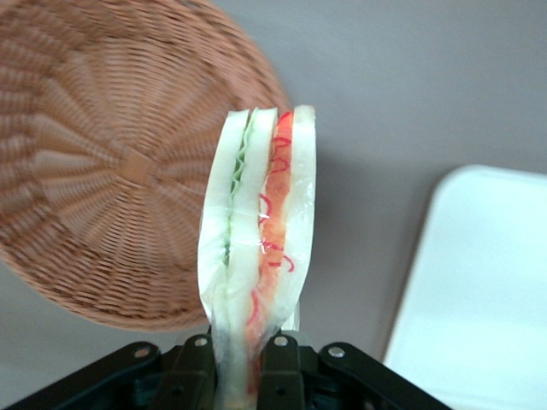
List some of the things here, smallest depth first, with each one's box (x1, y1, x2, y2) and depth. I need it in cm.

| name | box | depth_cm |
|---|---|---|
| brown wicker basket | [0, 0, 287, 331] | 29.5 |
| white plastic tray | [385, 166, 547, 410] | 33.9 |

